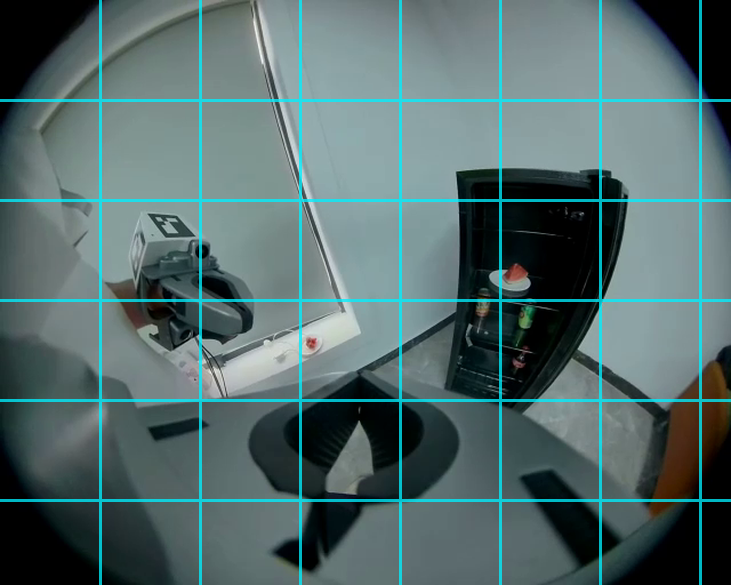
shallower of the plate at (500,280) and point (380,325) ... The plate at (500,280).
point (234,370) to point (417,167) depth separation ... 138 millimetres.
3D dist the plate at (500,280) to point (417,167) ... 652 millimetres.
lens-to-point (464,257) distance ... 474 millimetres.
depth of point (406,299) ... 1017 millimetres.
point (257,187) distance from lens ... 628 millimetres.
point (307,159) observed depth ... 542 millimetres.
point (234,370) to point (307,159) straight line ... 1207 millimetres.
